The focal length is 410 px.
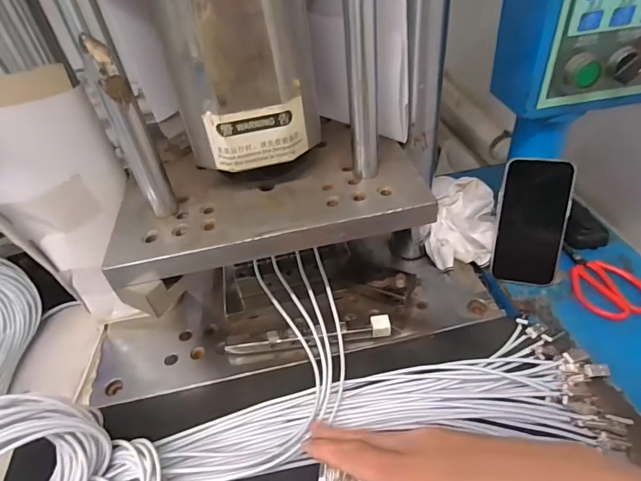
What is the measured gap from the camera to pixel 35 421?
0.329 metres

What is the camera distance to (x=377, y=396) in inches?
16.14

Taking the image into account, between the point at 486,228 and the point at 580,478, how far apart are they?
35.3cm

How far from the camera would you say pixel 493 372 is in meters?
0.406

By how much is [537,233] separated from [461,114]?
1.126m

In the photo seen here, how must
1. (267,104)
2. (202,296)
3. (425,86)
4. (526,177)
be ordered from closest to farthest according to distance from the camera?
(267,104)
(425,86)
(526,177)
(202,296)

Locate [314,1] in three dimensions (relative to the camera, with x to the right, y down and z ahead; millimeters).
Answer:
(-6, -244, 425)

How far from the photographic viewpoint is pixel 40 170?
36.8cm

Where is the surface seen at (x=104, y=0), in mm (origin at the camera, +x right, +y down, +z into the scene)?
(-191, -213, 368)

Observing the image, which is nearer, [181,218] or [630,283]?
[181,218]

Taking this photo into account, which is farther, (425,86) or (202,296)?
(202,296)

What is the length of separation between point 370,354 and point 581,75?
0.343 m

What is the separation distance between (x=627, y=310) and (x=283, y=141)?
1.367ft

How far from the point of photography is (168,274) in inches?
13.92

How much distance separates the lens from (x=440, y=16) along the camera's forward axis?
37.5 cm

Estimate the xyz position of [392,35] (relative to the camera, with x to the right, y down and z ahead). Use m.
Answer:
(0.063, -0.179, 0.361)

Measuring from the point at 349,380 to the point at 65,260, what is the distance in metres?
0.334

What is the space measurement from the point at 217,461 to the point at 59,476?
12.6 centimetres

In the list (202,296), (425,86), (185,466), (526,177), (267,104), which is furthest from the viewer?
(202,296)

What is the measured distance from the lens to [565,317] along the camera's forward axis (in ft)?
1.514

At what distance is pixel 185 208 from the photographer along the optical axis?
1.261 ft

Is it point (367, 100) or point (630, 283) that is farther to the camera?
point (630, 283)

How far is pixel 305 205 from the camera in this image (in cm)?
36.8
